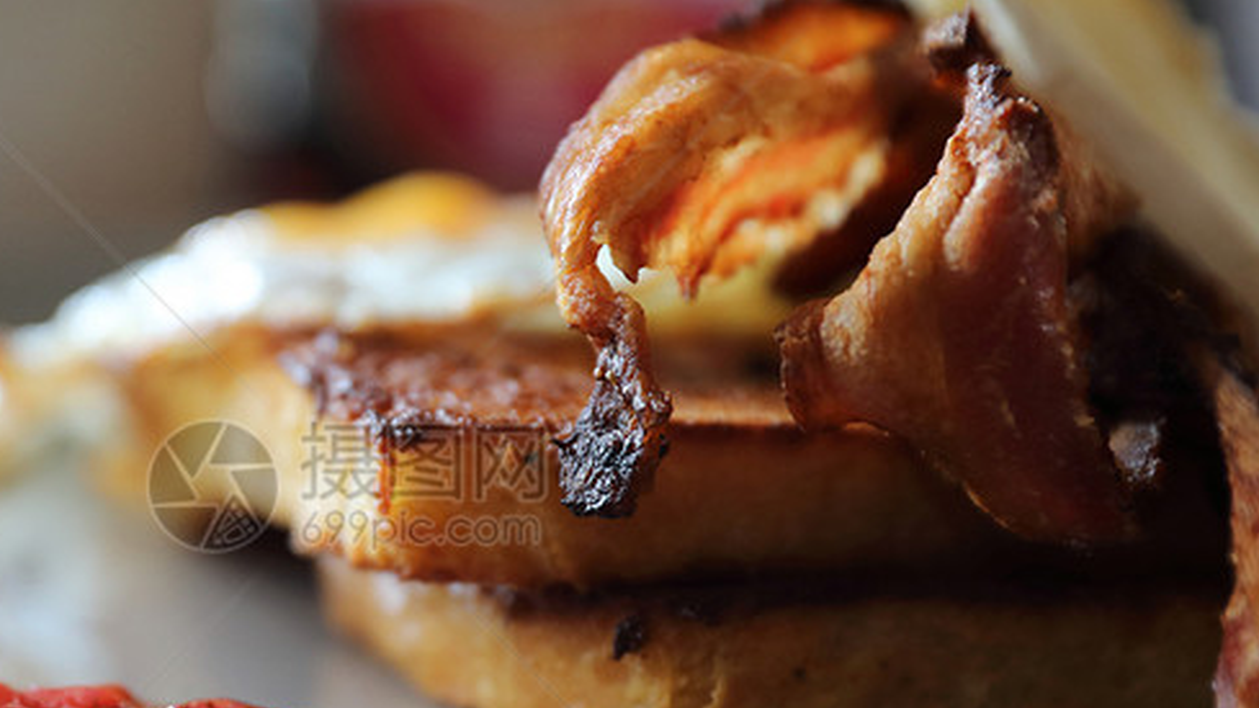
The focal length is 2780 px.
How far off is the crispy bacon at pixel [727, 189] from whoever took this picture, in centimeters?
The camera is 25.5cm from the crispy bacon at pixel [727, 189].
